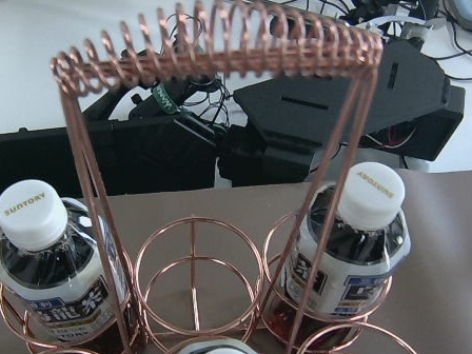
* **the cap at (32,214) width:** 1.2 inches.
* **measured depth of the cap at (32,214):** 8.9 inches.
